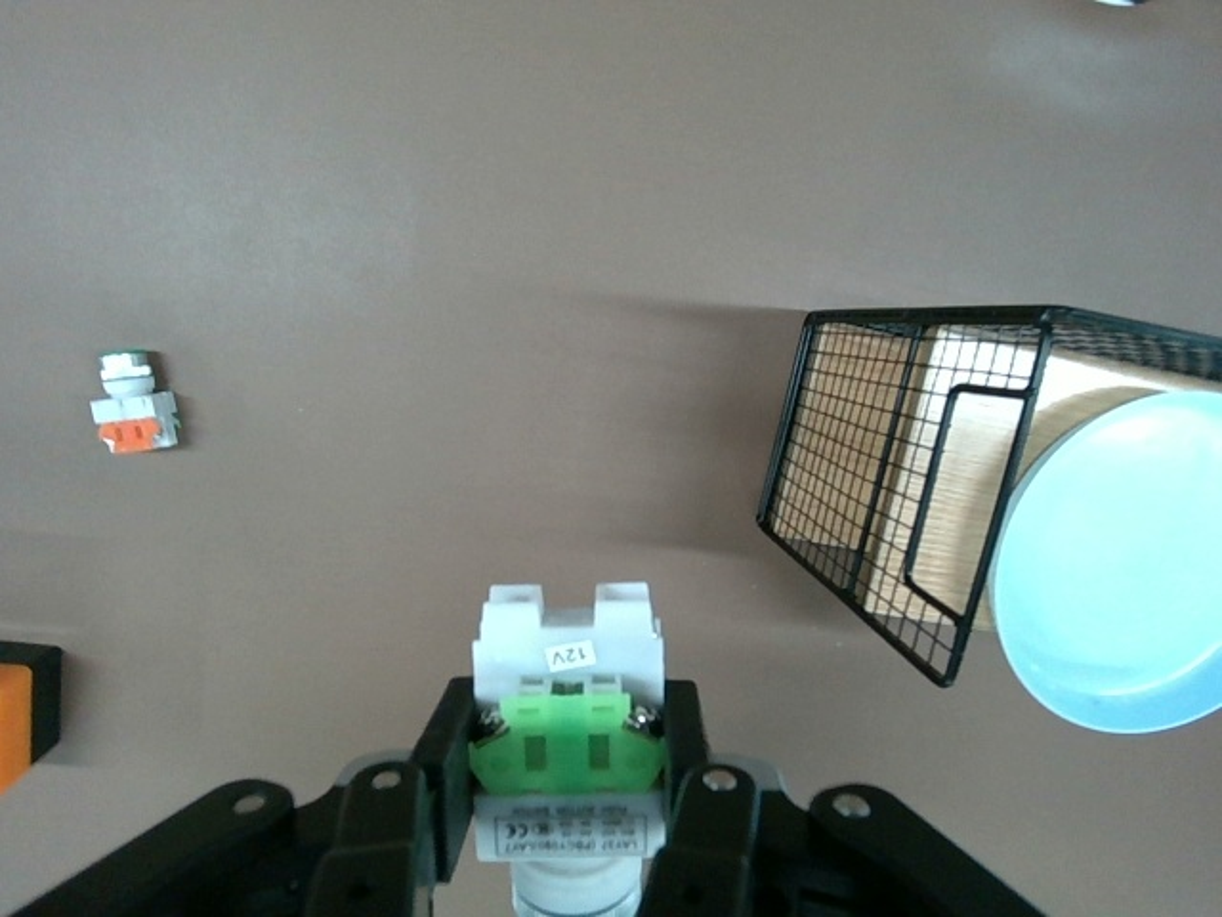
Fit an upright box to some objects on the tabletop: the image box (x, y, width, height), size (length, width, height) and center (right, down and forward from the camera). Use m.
1. white orange connector: [92, 350, 87, 105], [0.063, 0.041, 0.029], [-0.302, -0.036, 0.470] m

